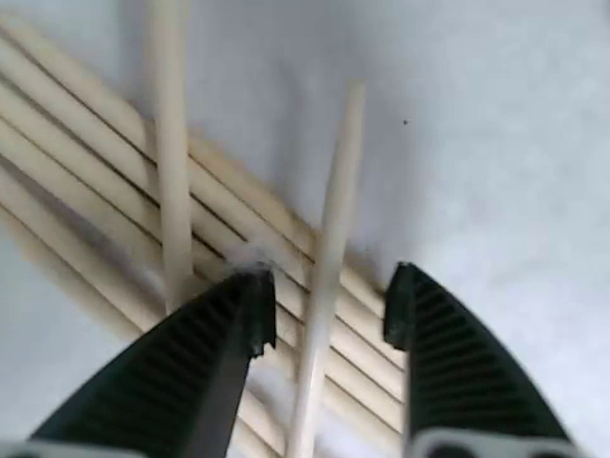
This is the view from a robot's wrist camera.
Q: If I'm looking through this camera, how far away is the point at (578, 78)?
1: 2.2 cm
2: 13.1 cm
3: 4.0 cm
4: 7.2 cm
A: 2
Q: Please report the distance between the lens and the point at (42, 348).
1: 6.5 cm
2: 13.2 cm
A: 2
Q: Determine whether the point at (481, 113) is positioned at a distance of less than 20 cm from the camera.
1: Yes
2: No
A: 1
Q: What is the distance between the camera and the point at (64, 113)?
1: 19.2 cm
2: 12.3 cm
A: 2
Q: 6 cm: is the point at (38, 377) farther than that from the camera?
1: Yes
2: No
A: 1
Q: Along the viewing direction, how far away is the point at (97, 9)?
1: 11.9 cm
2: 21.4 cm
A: 1
